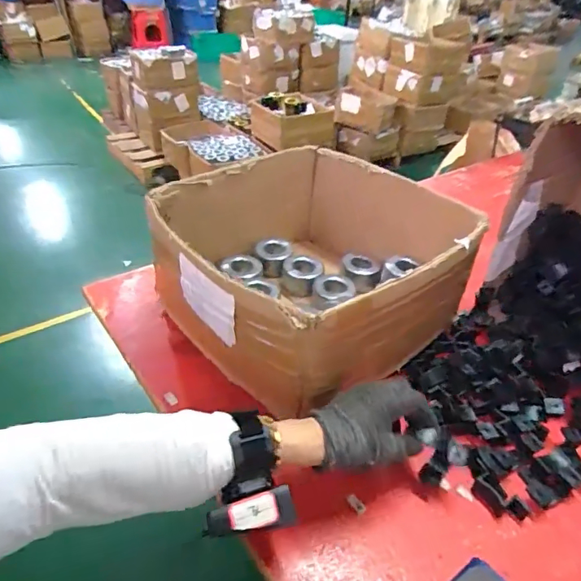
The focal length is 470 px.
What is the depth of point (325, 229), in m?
0.55
